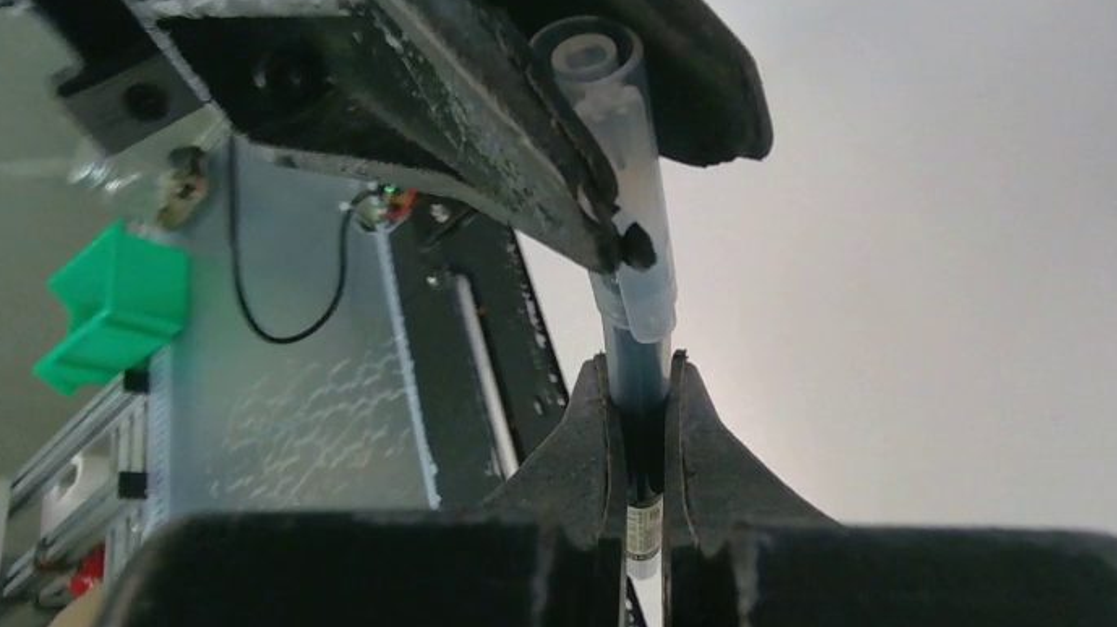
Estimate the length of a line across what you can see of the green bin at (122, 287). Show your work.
Physical size ≈ 13.8 cm
Edges: (68, 265), (148, 357)
Size in pixels = √((148 - 68)² + (357 - 265)²) = 122 px
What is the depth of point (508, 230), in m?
0.526
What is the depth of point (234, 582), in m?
0.032
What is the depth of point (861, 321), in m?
0.360
